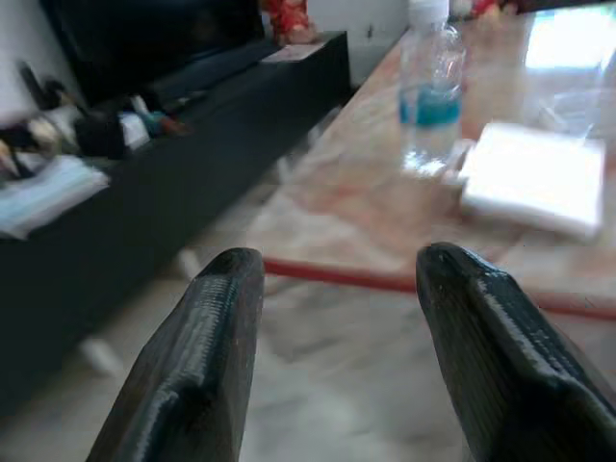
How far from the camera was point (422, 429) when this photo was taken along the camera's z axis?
860mm

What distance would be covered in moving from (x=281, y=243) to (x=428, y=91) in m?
0.17

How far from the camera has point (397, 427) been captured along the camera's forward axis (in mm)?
870

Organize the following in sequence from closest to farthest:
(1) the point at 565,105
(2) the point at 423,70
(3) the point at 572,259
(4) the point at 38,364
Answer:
(3) the point at 572,259, (2) the point at 423,70, (1) the point at 565,105, (4) the point at 38,364

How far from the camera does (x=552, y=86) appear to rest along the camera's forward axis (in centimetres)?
47.9

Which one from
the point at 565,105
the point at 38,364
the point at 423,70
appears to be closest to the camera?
the point at 423,70

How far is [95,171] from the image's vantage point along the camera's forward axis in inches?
33.37

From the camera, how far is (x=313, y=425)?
89.8cm

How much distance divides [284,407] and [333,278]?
78.8cm

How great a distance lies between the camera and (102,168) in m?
0.91

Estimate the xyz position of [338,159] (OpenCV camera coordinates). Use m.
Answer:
(0.028, -0.073, 0.409)

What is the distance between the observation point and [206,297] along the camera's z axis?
69 millimetres

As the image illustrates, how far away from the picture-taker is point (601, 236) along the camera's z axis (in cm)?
25.2

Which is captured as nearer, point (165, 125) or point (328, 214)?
point (328, 214)

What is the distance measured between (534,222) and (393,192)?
11.5 centimetres

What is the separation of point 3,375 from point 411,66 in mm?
930

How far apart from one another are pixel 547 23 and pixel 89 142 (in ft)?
3.40

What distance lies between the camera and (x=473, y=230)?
279 millimetres

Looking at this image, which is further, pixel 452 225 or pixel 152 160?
pixel 152 160

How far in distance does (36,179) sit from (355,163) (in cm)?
73.6

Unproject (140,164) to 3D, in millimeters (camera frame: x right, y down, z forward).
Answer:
(-416, -159, 944)

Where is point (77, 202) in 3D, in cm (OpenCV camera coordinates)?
(-49.9, -5.7, 82.9)
